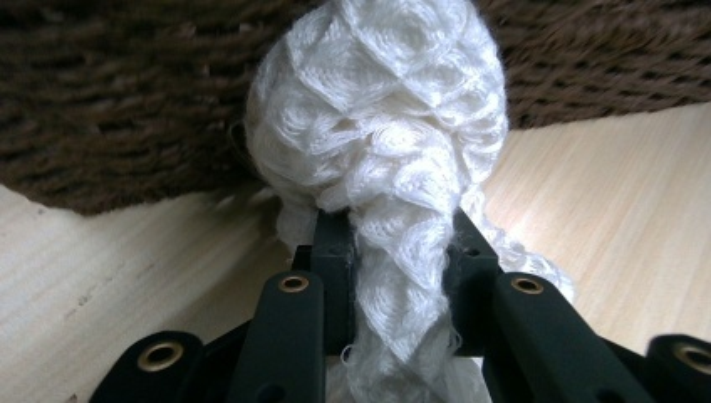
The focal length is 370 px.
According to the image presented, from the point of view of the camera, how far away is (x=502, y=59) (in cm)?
11.1

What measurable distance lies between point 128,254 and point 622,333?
195mm

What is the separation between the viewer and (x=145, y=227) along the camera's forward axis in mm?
126

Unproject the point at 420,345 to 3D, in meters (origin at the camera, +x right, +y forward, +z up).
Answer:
(0.013, 0.071, -0.028)

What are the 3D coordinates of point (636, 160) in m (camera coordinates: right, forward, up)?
(0.144, 0.185, 0.021)

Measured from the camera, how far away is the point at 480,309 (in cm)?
7.7

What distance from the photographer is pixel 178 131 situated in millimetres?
98

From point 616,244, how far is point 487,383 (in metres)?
0.13

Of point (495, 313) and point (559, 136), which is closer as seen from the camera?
point (495, 313)

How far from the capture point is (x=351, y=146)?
75 mm

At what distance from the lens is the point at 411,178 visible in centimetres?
7.3

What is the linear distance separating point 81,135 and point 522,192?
0.16m

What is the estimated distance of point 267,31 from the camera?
2.64 inches

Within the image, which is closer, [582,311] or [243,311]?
[243,311]

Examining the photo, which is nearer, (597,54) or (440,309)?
(440,309)

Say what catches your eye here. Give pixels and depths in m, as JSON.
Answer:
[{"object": "white cloth", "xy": [378, 141], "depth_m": 0.074}]

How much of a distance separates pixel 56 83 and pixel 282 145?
1.81 inches

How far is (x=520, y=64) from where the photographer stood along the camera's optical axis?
0.12 meters
